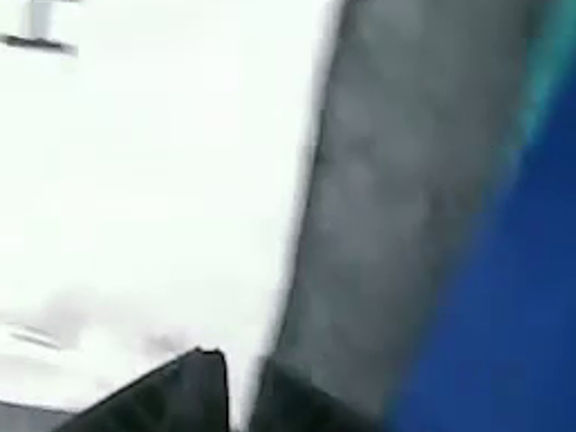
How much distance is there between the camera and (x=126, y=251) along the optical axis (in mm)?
276

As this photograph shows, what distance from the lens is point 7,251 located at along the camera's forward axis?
274 millimetres

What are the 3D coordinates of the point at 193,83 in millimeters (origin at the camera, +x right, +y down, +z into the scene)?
(-25, -36, 274)

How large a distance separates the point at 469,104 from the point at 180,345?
0.104 m

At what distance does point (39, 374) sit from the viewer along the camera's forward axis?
27.7 centimetres

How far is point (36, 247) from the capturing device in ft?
0.901

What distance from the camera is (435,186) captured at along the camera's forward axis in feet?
0.919

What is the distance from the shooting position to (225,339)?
11.01 inches

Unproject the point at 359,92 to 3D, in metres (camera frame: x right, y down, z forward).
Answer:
(0.020, -0.034, 0.277)

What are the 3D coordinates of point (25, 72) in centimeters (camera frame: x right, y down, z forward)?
(-7.0, -3.8, 27.1)

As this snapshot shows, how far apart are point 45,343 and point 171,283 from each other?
3.8 centimetres

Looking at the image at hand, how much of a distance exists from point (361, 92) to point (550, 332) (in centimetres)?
8.1

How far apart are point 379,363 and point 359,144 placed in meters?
0.061

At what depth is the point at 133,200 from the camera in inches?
10.84

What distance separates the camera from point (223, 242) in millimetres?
278

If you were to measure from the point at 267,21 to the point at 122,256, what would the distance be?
2.96 inches

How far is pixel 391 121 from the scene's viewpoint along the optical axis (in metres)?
0.278

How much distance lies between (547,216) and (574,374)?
3.9cm
